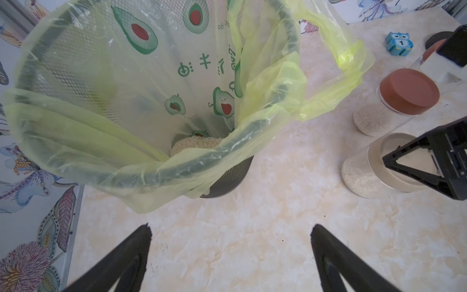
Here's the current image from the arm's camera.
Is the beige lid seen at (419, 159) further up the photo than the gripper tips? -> Yes.
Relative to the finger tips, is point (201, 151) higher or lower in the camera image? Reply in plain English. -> In the camera image, point (201, 151) appears higher than the finger tips.
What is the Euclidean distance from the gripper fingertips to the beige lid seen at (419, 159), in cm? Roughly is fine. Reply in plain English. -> The gap from the gripper tips to the beige lid seen at (419, 159) is around 22 cm.
